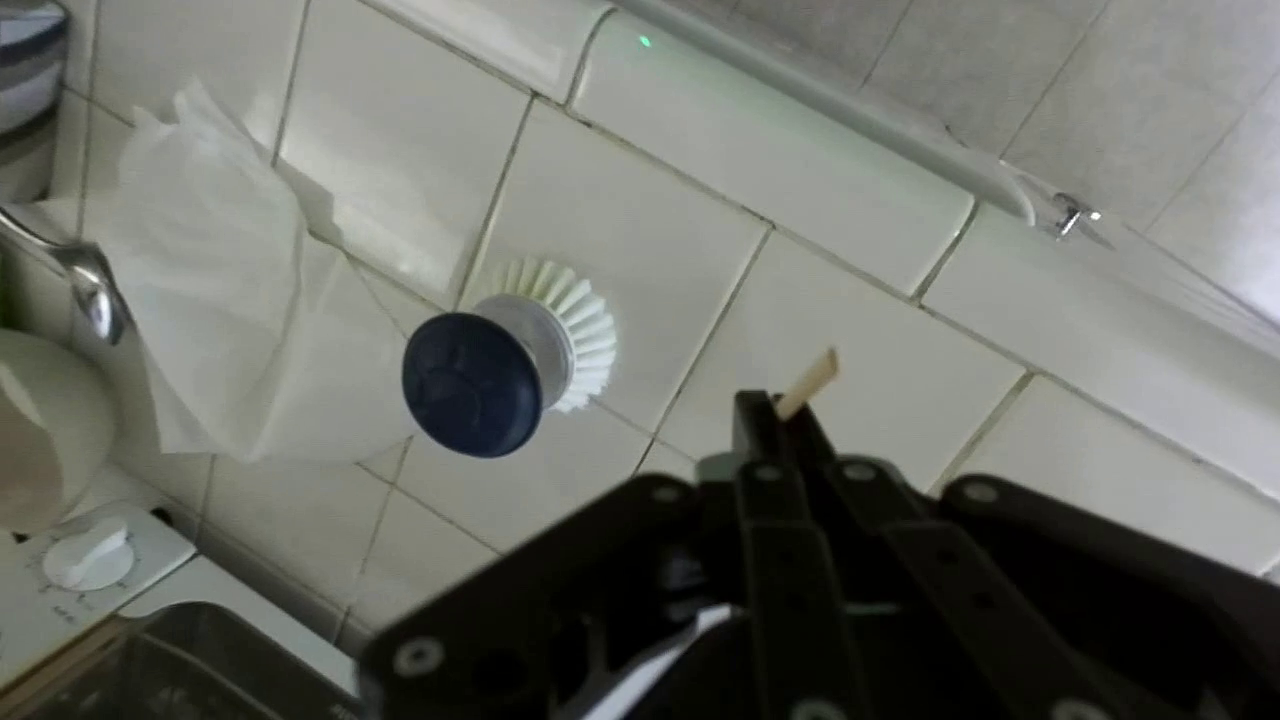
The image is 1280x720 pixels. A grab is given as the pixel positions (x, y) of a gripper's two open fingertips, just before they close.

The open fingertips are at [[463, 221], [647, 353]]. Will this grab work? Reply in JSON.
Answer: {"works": false, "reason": "slips"}

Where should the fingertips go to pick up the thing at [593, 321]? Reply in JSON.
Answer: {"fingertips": [[448, 277], [564, 444]]}

